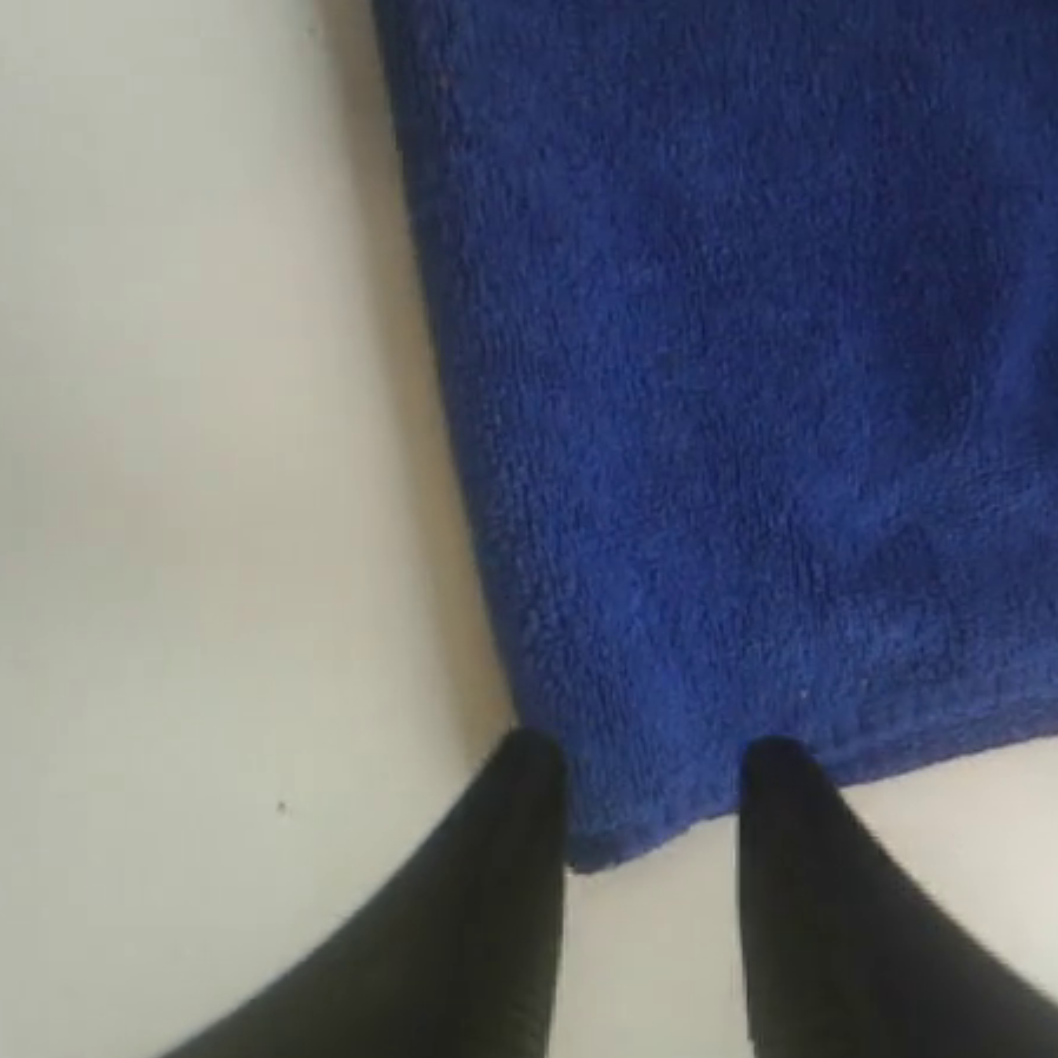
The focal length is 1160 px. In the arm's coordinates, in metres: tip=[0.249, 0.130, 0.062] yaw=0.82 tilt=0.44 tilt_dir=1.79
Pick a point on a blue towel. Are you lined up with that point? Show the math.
Blue towel: at (922, 364)
Where the gripper would land: (570, 751)
Offset right in the image ≈ 0.058 m
Offset up in the image ≈ 0.057 m
Image right, in the arm's axes = (cos(yaw), sin(yaw)) = (cos(0.82), sin(0.82)) = (0.682, 0.731)
Image up, in the arm's axes = (-sin(yaw), cos(yaw)) = (-0.731, 0.682)
Move = offset right × image right + offset up × image up = 0.058 × (0.682, 0.731) + 0.057 × (-0.731, 0.682) = (-0.002, 0.081) m
Target = tip + move = (0.249, 0.130) + (-0.002, 0.081) = (0.247, 0.211) m
Distance to move = √((-0.002)² + 0.081²) = 0.081 m
Lined up (within 0.02 m)? 0.081 ≥ 0.02, so no
